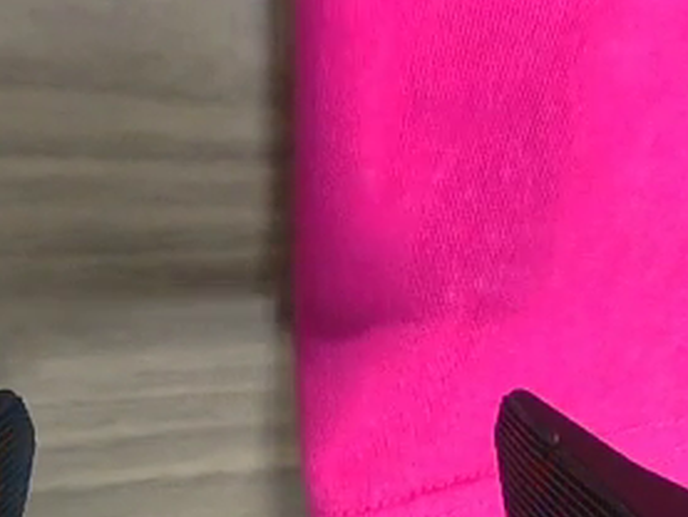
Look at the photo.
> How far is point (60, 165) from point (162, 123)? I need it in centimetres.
1.6
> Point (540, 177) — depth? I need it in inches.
6.3
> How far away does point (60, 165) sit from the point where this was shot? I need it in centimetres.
13.7
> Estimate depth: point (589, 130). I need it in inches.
6.3
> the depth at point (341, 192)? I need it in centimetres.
14.8
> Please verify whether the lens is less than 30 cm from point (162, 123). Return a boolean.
True
